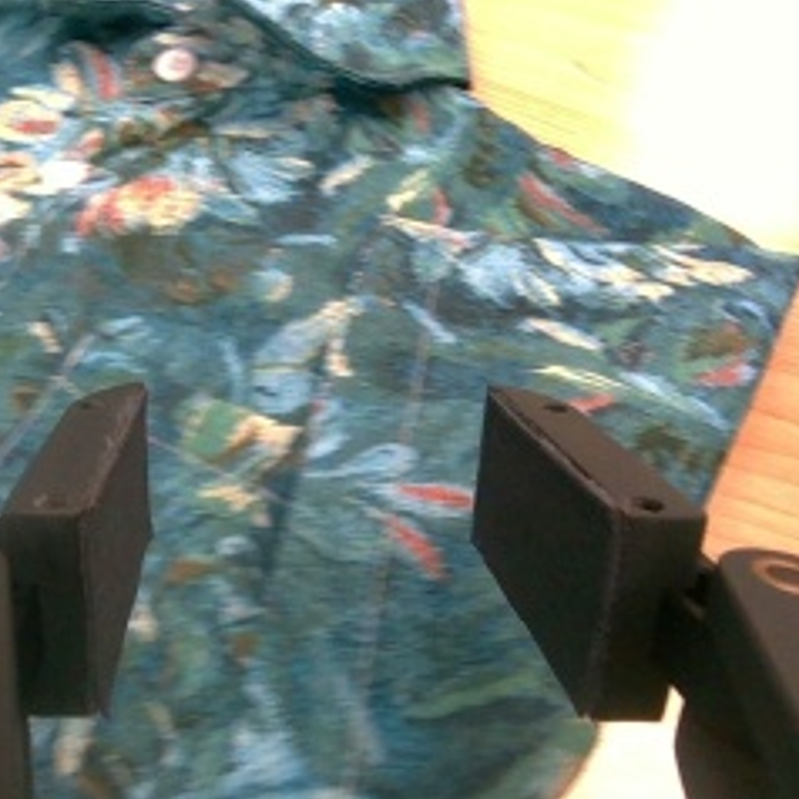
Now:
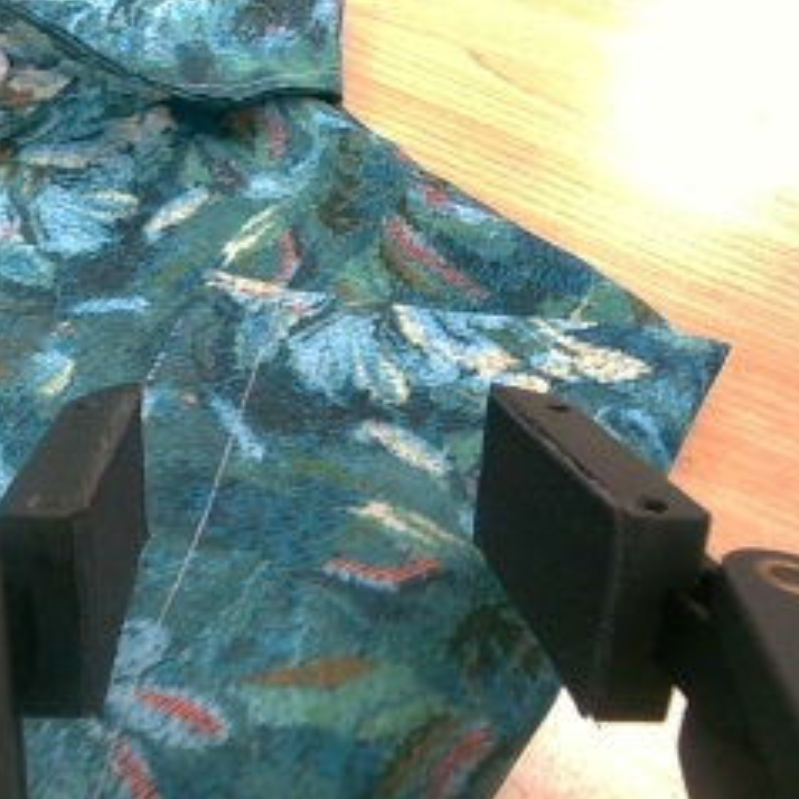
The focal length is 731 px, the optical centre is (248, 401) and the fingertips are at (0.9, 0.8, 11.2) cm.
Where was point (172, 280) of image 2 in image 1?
[350, 224]
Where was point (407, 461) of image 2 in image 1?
[568, 343]
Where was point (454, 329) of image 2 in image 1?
[587, 255]
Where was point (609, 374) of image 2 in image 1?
[720, 278]
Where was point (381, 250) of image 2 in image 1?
[517, 200]
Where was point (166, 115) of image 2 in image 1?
[330, 100]
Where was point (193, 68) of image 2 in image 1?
[356, 61]
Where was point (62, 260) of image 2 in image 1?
[262, 206]
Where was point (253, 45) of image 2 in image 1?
[399, 45]
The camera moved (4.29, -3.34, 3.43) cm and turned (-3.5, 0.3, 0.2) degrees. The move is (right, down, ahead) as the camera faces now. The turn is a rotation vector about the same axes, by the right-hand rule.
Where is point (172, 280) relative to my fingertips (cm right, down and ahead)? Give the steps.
In image 1: (350, 224)
Lens distortion: small
With the camera's turn undone = (350, 224) rotated by (3.5, -0.3, -0.2) degrees = (347, 176)
Parallax in x = 347 - 172 = 175 px
Pixels from centre = 347 - 248 = 99 px
Depth = (focal length * move right - pixels from centre * move ahead) / parallax = (731 * 4.29 - 99 * 3.43) / 175 = (3135.99 - 339.57) / 175 = 2796.42 / 175 = 16.0 cm
Right of the camera = (x - centre x) * depth / focal length = (172 - 248) * 16.0 / 731 = -1.7 cm
Down from the camera = (y - centre y) * depth / focal length = (280 - 401) * 16.0 / 731 = -2.6 cm
Offset = (right, down, depth) - fingertips = (-1.7, -2.6, 16.0) - (0.9, 0.8, 11.2) = (-2.6, -3.4, 4.8) cm
Would the fingertips close on that exact spot? no
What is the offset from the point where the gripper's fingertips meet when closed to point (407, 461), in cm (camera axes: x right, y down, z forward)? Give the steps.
In image 1: (568, 343)
Lens distortion: small
With the camera's turn undone = (568, 343) rotated by (3.5, -0.3, -0.2) degrees = (565, 297)
Parallax in y = 297 - 461 = -164 px
Pixels from centre = 297 - 401 = -104 px
Depth = (focal length * move down - pixels from centre * move ahead) / parallax = (731 * (-3.34) - (-104) * 3.43) / (-164) = (-2441.54 - (-356.72)) / (-164) = -2084.82 / (-164) = 12.7 cm
Right of the camera = (x - centre x) * depth / focal length = (407 - 248) * 12.7 / 731 = 2.8 cm
Down from the camera = (y - centre y) * depth / focal length = (461 - 401) * 12.7 / 731 = 1.0 cm
Offset = (right, down, depth) - fingertips = (2.8, 1.0, 12.7) - (0.9, 0.8, 11.2) = (1.9, 0.2, 1.5) cm
Would the fingertips close on that exact spot? maybe
